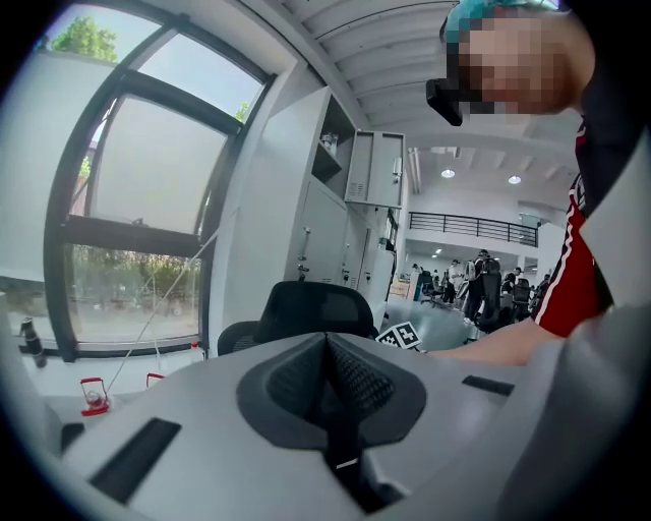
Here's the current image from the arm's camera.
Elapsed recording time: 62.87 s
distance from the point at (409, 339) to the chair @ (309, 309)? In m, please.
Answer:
0.288 metres.
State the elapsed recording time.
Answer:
The elapsed recording time is 62.87 s.
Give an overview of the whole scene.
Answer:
A wide-angle camera view shows a gripper in the foreground, with a black chair back just beyond it and a large dark-framed window on the left. Pale lockers stand in the middle, one with its door open, and a person in dark and red clothing leans in on the right. Further back is an open room with several people and chairs.
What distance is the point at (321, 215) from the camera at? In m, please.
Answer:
0.564 metres.
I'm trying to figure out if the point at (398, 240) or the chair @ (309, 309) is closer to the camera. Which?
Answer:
The chair @ (309, 309).
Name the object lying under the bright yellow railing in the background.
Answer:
The railing is black, not yellow.
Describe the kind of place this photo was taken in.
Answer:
It is a bright indoor workspace with a high white ceiling and large windows.
